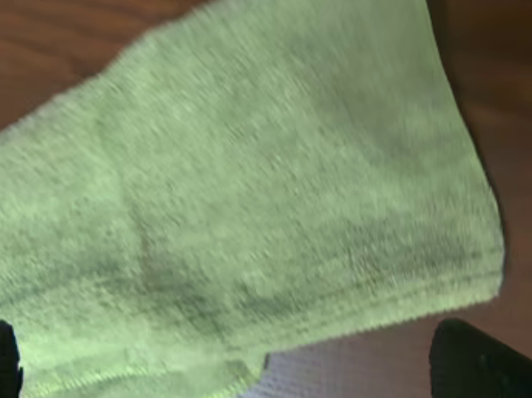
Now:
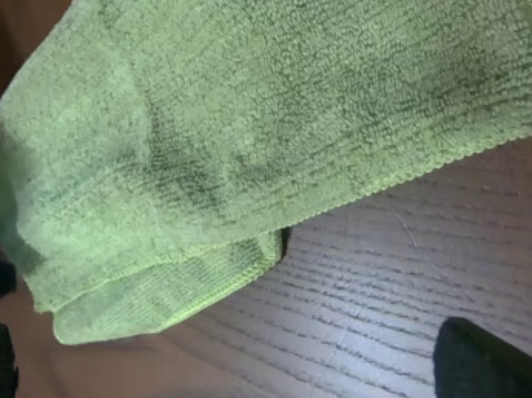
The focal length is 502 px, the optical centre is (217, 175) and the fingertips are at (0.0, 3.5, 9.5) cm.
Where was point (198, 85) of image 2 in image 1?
[202, 213]
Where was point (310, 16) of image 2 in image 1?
[326, 176]
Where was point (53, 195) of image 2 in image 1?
out of view
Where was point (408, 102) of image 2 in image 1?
[407, 264]
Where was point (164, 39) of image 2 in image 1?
[168, 162]
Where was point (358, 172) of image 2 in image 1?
[363, 316]
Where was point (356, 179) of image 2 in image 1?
[360, 322]
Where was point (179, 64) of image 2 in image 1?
[182, 188]
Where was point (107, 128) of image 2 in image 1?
[76, 233]
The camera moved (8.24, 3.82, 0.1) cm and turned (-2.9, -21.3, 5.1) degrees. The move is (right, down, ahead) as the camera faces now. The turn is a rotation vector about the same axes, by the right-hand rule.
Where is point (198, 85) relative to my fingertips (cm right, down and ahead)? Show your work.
Same point in image 1: (202, 213)
Lens distortion: small
Corrected for the turn = (202, 213) rotated by (2.9, 21.3, -5.1) degrees = (398, 181)
Parallax in x = 398 − 198 = 200 px
Pixels from centre = 398 − 217 = 181 px
Depth = (focal length × move right − pixels from centre × move ahead) / parallax = (502 × 8.24 − 181 × 0.1) / 200 = (4136.48 − 18.1) / 200 = 4118.38 / 200 = 20.6 cm
Right of the camera = (x − centre x) × depth / focal length = (198 − 217) × 20.6 / 502 = -0.8 cm
Down from the camera = (y − centre y) × depth / focal length = (85 − 175) × 20.6 / 502 = -3.7 cm
From the fingertips = (right, down, depth) − fingertips = (-0.8, -3.7, 20.6) − (0.0, 3.5, 9.5) = (-0.8, -7.2, 11.1) cm
Is that point where the fingertips would close? no
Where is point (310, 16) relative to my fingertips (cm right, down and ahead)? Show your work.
Same point in image 1: (326, 176)
Lens distortion: small
Corrected for the turn = (326, 176) rotated by (2.9, 21.3, -5.1) degrees = (548, 127)
Parallax in x = 548 − 310 = 238 px
Pixels from centre = 548 − 217 = 331 px
Depth = (focal length × move right − pixels from centre × move ahead) / parallax = (502 × 8.24 − 331 × 0.1) / 238 = (4136.48 − 33.1) / 238 = 4103.38 / 238 = 17.2 cm
Right of the camera = (x − centre x) × depth / focal length = (310 − 217) × 17.2 / 502 = 3.2 cm
Down from the camera = (y − centre y) × depth / focal length = (16 − 175) × 17.2 / 502 = -5.4 cm
From the fingertips = (right, down, depth) − fingertips = (3.2, -5.4, 17.2) − (0.0, 3.5, 9.5) = (3.2, -8.9, 7.7) cm
Is that point where the fingertips would close? no
